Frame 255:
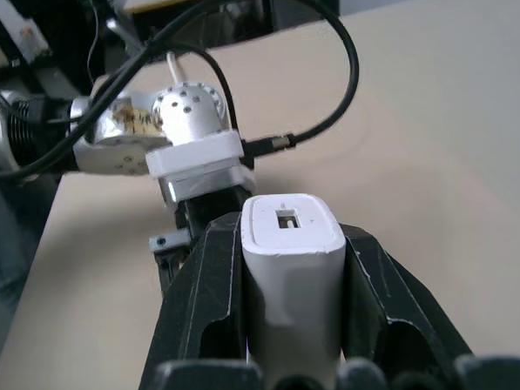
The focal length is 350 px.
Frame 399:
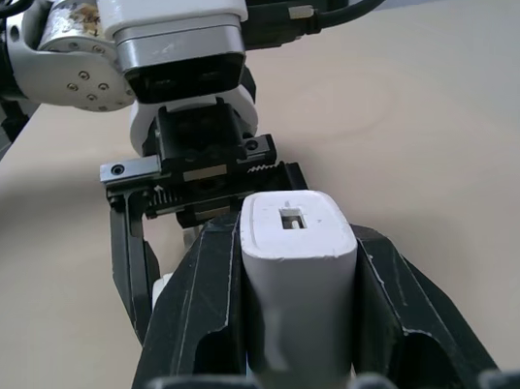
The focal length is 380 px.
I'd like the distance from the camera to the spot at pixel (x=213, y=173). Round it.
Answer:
about 16 cm
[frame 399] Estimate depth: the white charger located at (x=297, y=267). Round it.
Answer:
about 7 cm
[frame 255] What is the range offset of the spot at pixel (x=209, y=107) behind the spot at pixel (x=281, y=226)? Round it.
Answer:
about 18 cm
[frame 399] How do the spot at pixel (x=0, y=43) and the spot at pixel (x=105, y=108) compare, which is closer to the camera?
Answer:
the spot at pixel (x=0, y=43)
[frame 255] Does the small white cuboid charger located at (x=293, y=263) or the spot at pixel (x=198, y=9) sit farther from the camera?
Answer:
the spot at pixel (x=198, y=9)
